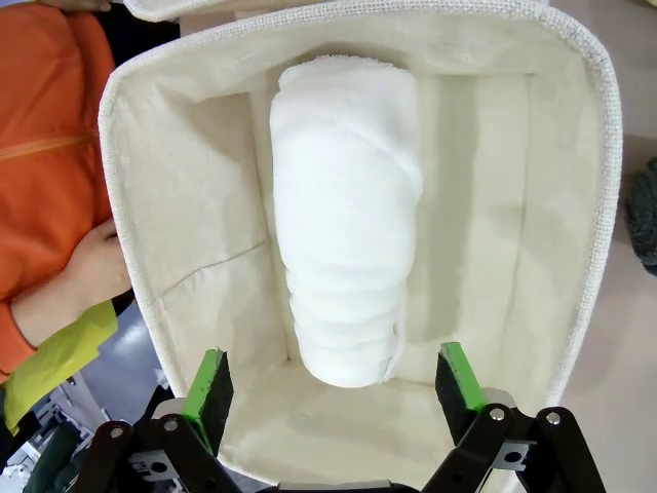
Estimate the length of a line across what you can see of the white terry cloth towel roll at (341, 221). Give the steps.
Physical size ≈ 8.0 cm
Edges: (276, 224), (415, 218)
Size in pixels = √((415 - 276)² + (224 - 218)²) = 139 px
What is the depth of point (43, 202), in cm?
33.1
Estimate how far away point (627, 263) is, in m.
0.212
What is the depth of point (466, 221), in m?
0.244
